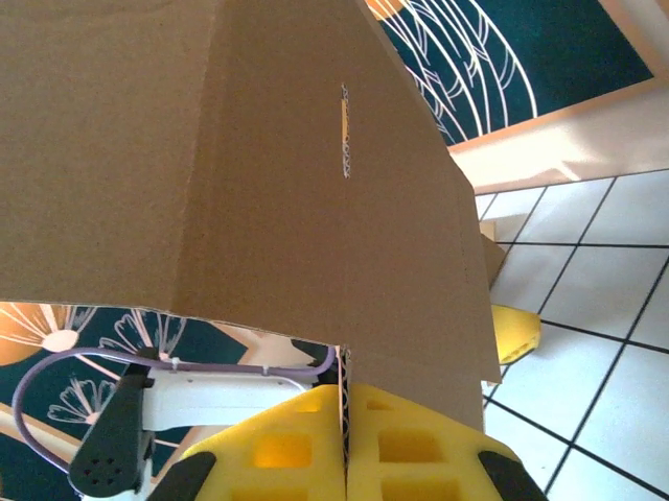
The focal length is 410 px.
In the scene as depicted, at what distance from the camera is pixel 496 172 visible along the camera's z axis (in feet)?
2.044

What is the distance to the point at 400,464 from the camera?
59 mm

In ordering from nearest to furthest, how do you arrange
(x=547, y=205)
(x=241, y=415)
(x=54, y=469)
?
(x=241, y=415)
(x=547, y=205)
(x=54, y=469)

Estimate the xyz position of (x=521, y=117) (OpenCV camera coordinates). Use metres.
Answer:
(0.225, -0.166, 0.493)

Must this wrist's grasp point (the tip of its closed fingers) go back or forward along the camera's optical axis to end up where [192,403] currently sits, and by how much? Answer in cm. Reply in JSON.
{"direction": "forward", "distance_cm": 32.4}

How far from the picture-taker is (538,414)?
0.374 meters

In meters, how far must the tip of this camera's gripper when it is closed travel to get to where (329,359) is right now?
0.372

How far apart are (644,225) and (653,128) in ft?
0.309

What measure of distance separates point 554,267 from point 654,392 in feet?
0.601

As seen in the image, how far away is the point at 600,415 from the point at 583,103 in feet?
0.995

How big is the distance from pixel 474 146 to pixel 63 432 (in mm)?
820

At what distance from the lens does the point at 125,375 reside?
428 millimetres

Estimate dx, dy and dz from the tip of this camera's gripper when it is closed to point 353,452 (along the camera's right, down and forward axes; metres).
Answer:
(0.001, -0.004, -0.030)

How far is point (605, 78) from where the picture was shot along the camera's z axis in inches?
15.06

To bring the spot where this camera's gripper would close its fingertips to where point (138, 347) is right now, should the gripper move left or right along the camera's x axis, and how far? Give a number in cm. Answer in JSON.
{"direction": "left", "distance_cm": 36.9}

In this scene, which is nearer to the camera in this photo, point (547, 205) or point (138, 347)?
point (547, 205)

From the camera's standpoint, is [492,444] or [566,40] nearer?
[492,444]

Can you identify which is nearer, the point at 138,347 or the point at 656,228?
the point at 656,228

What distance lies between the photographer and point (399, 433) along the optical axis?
70 mm

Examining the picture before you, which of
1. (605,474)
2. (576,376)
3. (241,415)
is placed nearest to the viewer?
(605,474)

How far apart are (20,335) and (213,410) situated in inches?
17.32

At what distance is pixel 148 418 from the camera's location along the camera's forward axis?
1.338ft

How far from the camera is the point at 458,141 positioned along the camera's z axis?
61.3cm

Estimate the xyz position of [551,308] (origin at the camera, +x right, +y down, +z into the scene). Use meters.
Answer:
(0.231, 0.057, 0.437)

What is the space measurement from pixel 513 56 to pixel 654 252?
236mm

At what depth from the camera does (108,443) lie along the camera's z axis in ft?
1.294

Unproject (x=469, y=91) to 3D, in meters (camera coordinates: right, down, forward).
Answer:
(0.168, -0.202, 0.507)
